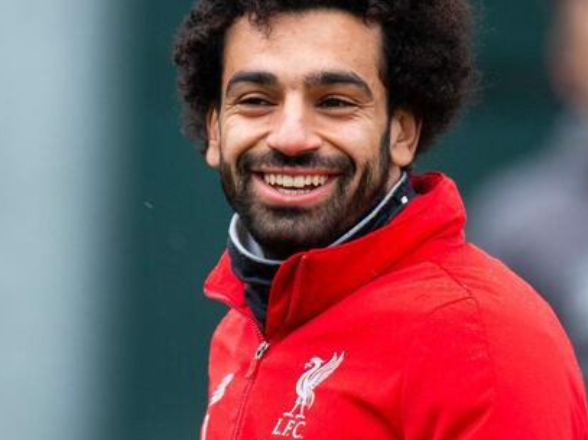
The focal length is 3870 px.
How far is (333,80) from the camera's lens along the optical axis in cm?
557

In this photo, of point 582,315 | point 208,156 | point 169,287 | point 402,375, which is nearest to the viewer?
point 402,375

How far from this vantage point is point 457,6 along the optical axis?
19.9 ft

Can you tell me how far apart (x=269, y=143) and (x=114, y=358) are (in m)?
10.4

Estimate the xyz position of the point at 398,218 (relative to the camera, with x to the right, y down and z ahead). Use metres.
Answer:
(0.15, 0.00, 5.58)

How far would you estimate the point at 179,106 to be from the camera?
21.6 feet

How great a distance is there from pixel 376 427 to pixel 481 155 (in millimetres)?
10864

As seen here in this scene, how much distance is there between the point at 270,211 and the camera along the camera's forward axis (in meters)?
5.75

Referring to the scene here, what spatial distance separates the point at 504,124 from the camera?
1613 cm

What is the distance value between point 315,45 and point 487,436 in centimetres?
78

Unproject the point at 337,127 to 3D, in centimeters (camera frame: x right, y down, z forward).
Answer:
(6, -13, 564)

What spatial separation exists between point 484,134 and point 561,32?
3.15 metres

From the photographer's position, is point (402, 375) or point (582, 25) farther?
point (582, 25)

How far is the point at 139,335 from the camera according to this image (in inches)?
632

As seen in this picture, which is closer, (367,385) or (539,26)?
(367,385)

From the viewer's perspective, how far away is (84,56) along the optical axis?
52.2ft

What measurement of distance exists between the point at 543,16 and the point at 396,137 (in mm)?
10530

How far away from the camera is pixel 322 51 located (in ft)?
18.3

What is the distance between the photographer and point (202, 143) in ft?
21.1

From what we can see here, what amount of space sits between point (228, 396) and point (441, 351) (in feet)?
2.44

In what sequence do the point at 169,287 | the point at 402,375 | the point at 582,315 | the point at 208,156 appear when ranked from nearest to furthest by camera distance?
the point at 402,375 → the point at 208,156 → the point at 582,315 → the point at 169,287

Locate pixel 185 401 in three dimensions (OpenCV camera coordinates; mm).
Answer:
(-445, 747, 15891)

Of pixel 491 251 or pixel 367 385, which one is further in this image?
pixel 491 251
